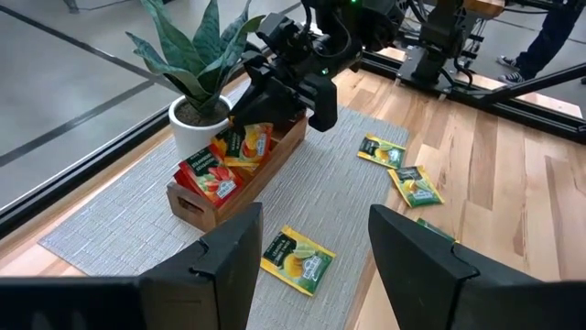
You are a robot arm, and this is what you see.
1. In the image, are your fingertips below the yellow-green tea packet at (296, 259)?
no
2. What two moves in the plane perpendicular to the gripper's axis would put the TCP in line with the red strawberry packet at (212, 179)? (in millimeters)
left: 115 mm / down: 86 mm
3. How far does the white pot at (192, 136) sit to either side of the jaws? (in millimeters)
left: 156 mm
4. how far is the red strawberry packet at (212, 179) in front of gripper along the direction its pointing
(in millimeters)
249 mm
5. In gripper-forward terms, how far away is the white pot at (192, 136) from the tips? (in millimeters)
311 mm
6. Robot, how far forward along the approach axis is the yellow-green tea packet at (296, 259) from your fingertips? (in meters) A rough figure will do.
0.21 m
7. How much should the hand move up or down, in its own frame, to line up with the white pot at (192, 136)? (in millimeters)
down: 46 mm
